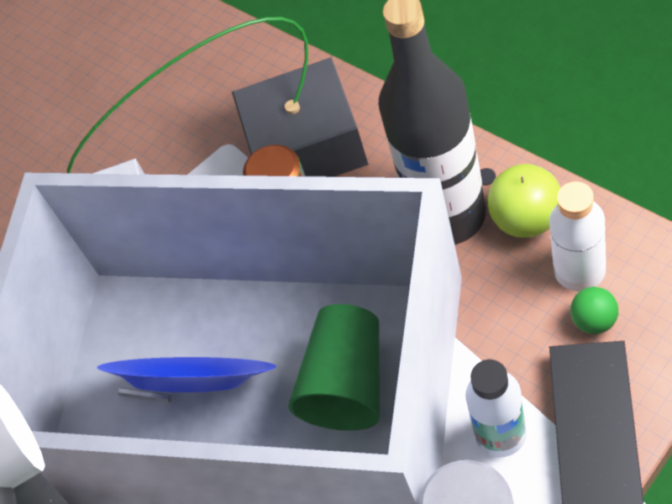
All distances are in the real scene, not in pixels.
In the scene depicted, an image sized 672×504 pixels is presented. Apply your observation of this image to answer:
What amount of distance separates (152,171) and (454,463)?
0.513 metres

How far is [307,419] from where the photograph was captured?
115.0 centimetres

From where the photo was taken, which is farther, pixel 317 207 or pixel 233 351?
pixel 233 351

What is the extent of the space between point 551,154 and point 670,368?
120.8cm

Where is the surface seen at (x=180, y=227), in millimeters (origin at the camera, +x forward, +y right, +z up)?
(1183, -144, 23)

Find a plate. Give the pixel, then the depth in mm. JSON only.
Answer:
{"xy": [186, 370], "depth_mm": 1195}

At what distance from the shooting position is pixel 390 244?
3.792 feet

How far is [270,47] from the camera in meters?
1.409

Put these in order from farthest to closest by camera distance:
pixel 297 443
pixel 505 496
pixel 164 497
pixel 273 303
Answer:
pixel 273 303 > pixel 297 443 > pixel 164 497 > pixel 505 496

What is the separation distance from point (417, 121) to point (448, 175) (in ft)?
0.274

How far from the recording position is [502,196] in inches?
46.63

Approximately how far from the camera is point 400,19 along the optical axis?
39.28 inches

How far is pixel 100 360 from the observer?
1.243 m

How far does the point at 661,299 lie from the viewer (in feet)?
3.824

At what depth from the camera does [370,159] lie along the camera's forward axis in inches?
51.45

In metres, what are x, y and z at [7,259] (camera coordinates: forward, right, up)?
(1.117, -0.286, -0.007)

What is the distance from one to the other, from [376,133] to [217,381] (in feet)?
1.170
